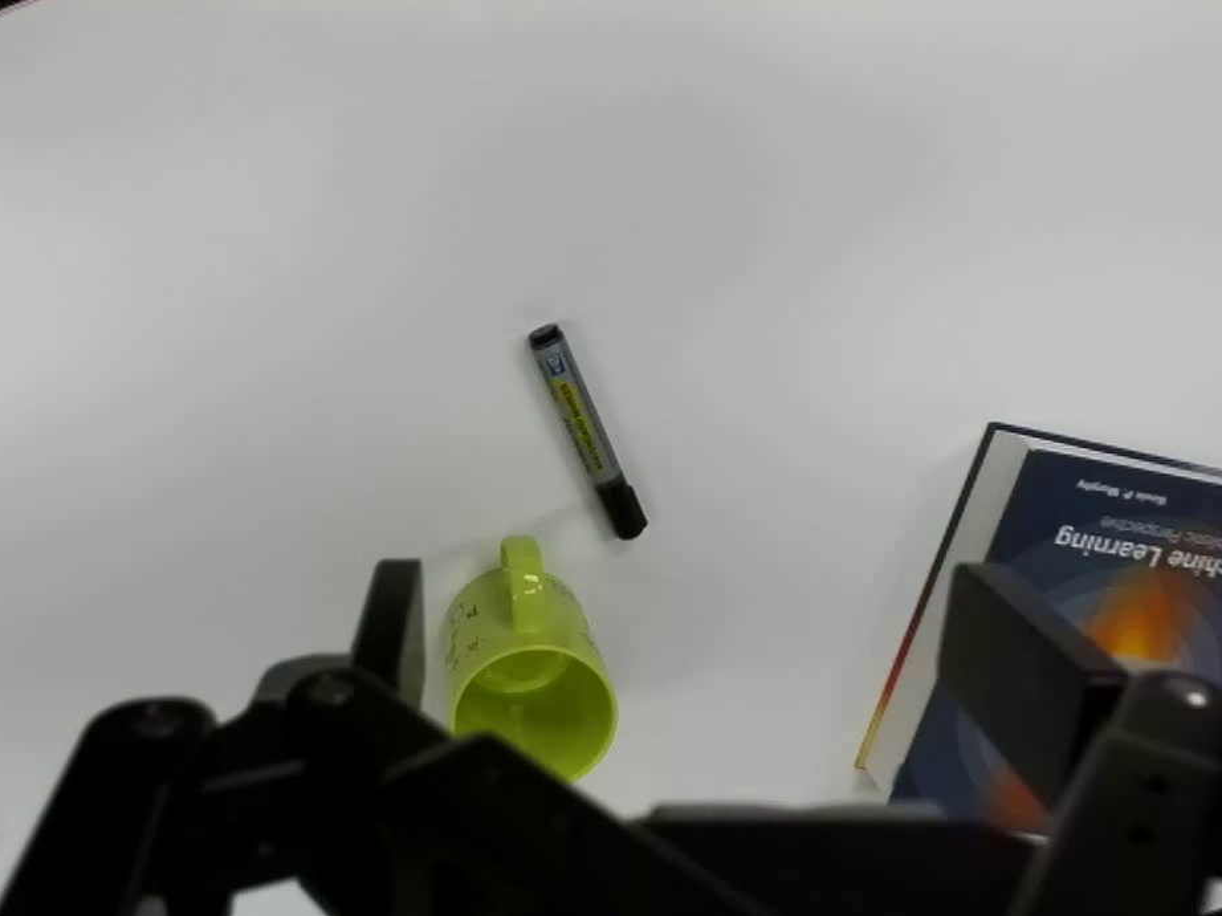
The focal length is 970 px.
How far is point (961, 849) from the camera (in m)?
0.092
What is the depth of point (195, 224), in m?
0.479
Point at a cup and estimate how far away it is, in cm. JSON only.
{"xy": [546, 704], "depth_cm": 56.0}
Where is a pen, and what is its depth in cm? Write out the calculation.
Position in the image: (546, 340)
Edges: (541, 328), (635, 537)
Apparent size = √((635 - 541)² + (537 - 328)²) = 229 px
True size ≈ 12.9 cm
Depth = focal length × true size / apparent size = 970 × 12.9 / 229 = 54.6 cm
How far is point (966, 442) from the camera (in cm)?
55.8
